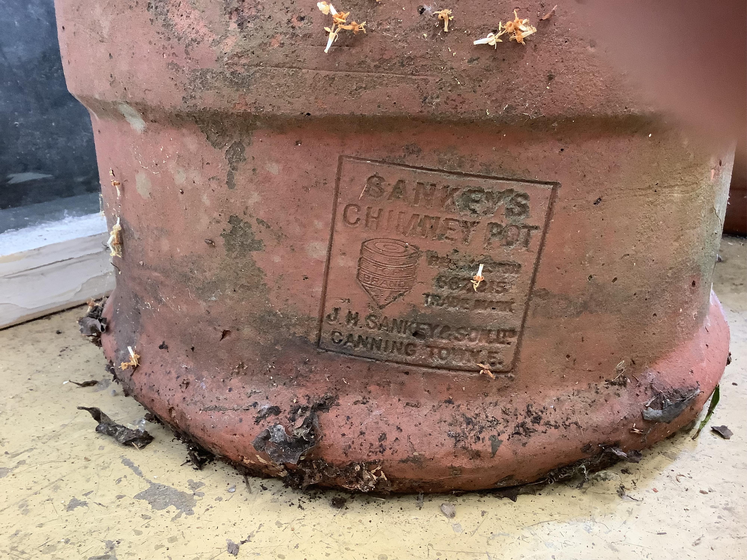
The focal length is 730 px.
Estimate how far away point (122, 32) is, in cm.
32.6
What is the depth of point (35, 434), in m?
0.378
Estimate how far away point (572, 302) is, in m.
0.336
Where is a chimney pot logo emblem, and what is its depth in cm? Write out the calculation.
Position in the image: (387, 269)
Edges: (379, 307), (394, 239)
Span in the image = sqrt((394 - 379)**2 + (307 - 239)**2) = 70 px
Actual span ~ 3.1 cm
Depth = focal length * actual span / span in the image = 730 * 3.1 / 70 = 32.3 cm
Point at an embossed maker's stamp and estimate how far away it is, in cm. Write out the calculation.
Position in the image: (430, 264)
Edges: (325, 289), (542, 240)
Span in the image = sqrt((542 - 325)**2 + (289 - 240)**2) = 222 px
Actual span ~ 9.9 cm
Depth = focal length * actual span / span in the image = 730 * 9.9 / 222 = 32.6 cm
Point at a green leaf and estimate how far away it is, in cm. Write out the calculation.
Position in the image: (710, 411)
Edges: (694, 438), (718, 385)
Span in the image = sqrt((718 - 694)**2 + (438 - 385)**2) = 58 px
Actual span ~ 3.2 cm
Depth = focal length * actual span / span in the image = 730 * 3.2 / 58 = 40.3 cm
